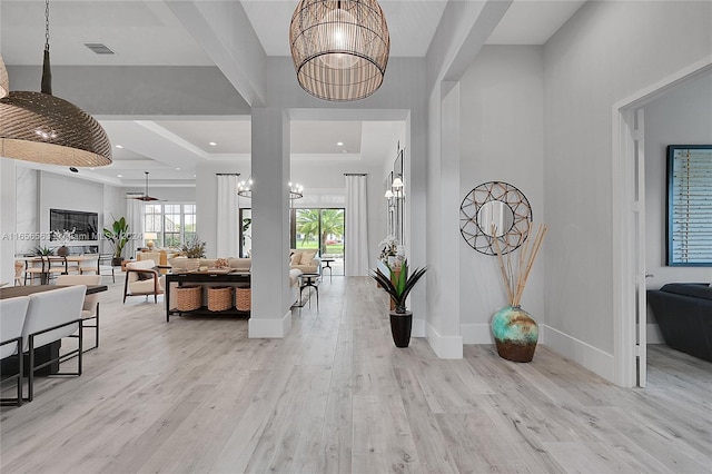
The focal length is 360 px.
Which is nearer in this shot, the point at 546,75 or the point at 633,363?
the point at 633,363

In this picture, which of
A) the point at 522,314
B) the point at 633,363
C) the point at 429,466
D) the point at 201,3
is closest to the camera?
the point at 429,466

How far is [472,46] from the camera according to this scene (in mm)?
2727

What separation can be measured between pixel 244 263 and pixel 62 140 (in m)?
3.56

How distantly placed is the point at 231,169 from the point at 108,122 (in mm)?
3798

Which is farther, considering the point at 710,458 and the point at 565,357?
the point at 565,357

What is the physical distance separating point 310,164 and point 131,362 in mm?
7537

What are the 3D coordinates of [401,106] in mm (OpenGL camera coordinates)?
(524, 1520, -4148)

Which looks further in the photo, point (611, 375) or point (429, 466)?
point (611, 375)

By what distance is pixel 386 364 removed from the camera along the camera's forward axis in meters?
3.26

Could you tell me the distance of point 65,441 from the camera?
6.67 ft

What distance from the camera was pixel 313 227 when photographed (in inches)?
428

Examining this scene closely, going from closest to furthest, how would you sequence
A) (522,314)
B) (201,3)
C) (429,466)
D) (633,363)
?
(429,466) < (201,3) < (633,363) < (522,314)

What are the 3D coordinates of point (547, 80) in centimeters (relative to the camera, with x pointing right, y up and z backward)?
(203, 165, -378)

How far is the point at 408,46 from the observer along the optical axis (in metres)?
3.90

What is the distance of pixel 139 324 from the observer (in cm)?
482

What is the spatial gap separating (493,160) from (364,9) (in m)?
2.35

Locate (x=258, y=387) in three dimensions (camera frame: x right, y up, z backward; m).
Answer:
(-0.75, -1.17, -2.76)

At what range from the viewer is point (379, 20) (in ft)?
6.91

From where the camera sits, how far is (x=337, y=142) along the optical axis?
27.8ft

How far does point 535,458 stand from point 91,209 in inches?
591

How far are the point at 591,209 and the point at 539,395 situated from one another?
1664 millimetres

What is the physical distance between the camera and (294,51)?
220 centimetres
